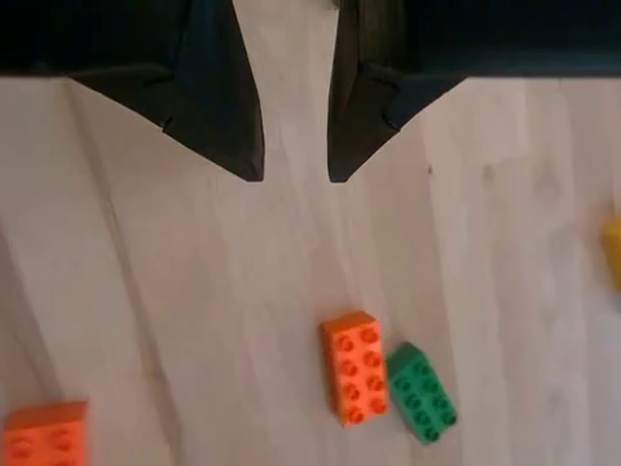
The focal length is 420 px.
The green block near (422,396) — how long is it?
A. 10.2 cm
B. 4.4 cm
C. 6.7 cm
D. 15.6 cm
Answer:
C. 6.7 cm
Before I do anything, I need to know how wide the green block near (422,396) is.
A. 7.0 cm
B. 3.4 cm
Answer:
B. 3.4 cm
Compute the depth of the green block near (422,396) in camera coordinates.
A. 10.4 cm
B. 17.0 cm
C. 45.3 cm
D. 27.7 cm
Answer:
D. 27.7 cm
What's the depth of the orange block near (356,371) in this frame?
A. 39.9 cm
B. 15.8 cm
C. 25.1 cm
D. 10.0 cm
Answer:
C. 25.1 cm
